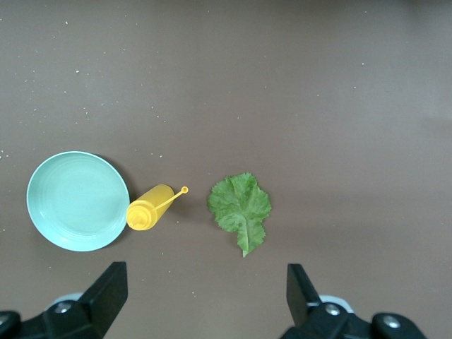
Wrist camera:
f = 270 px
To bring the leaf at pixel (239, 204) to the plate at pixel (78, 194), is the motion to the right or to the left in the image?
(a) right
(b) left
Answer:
b
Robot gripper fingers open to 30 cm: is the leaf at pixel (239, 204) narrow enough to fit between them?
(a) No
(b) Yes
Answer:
b
